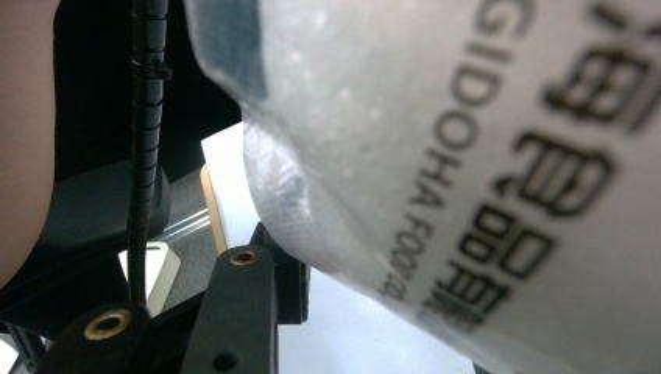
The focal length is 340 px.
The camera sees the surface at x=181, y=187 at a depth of 1447 millimeters.
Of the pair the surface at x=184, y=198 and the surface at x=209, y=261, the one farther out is the surface at x=184, y=198.
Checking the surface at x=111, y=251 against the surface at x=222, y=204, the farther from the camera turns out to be the surface at x=222, y=204.
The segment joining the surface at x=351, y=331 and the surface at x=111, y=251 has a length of 171 millimeters.
